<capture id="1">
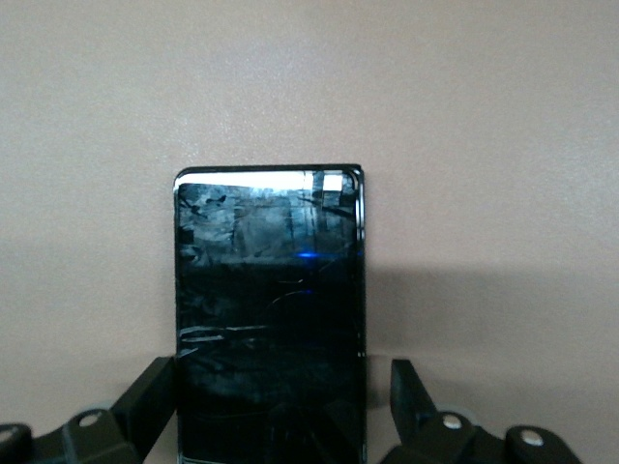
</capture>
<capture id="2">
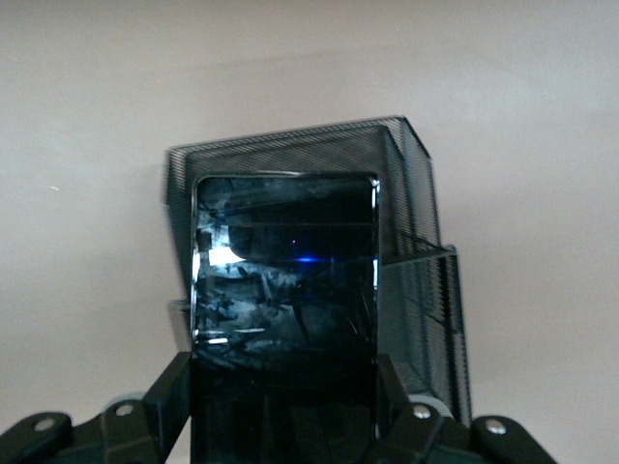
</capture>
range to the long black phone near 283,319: 144 mm.
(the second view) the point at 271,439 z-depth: 143 mm.
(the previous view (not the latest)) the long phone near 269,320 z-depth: 142 mm.
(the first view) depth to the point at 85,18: 150 mm.
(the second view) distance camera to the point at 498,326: 522 mm.
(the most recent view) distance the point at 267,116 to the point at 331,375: 359 mm.
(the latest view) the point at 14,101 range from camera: 402 mm.
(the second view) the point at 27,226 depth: 419 mm.
